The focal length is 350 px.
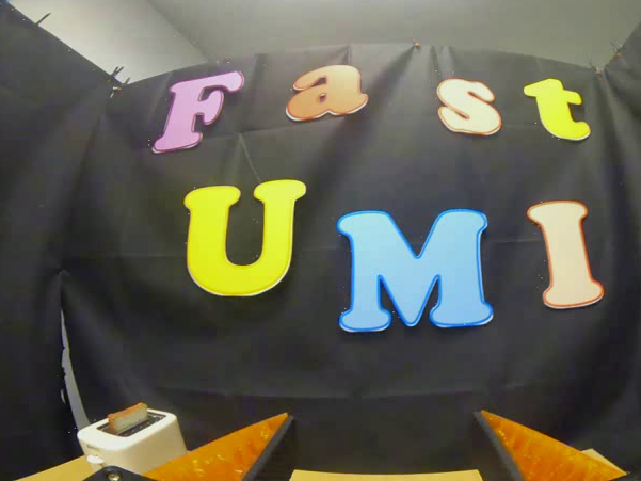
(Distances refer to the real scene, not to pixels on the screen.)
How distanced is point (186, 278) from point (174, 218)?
0.183 m

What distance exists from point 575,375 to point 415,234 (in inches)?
19.86

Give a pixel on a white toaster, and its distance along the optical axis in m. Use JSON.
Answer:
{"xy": [133, 438], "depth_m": 0.413}

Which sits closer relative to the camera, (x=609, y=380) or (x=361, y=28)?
(x=609, y=380)

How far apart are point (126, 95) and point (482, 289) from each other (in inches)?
54.63

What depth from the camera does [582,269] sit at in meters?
0.604

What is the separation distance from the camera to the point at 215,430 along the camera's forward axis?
0.667m

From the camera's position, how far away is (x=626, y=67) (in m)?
0.612

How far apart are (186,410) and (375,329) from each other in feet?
1.661

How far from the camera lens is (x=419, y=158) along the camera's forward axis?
753 millimetres

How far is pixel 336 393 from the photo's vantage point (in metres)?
0.643

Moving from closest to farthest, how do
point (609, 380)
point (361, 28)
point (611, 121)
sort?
point (609, 380), point (611, 121), point (361, 28)

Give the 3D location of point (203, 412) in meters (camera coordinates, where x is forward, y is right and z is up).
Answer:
(0.685, -0.290, -0.436)

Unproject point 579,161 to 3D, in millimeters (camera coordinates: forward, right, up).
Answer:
(681, 628, 254)

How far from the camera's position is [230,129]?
0.883 m

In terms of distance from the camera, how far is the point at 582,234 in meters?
0.628

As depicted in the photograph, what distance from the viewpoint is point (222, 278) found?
756mm

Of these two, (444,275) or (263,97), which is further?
(263,97)
